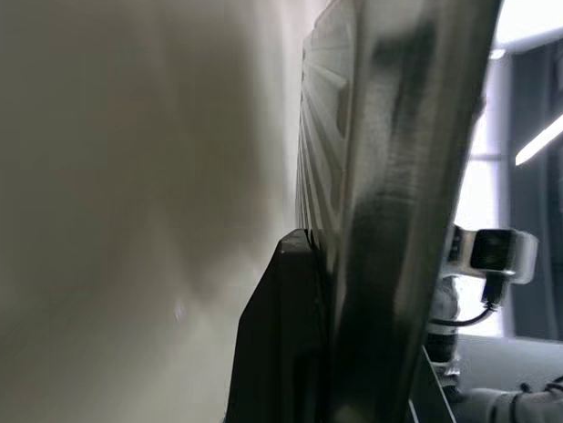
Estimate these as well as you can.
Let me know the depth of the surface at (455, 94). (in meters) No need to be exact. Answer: Depth: 0.04 m.
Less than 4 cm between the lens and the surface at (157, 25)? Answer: No.
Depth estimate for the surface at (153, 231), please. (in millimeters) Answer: The camera is 109 mm from the surface at (153, 231).
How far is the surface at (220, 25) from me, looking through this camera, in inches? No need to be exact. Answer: Looks like 6 in.
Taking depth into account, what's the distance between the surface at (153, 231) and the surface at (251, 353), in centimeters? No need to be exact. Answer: 6 cm
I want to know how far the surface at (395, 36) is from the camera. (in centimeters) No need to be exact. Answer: Roughly 5 cm.
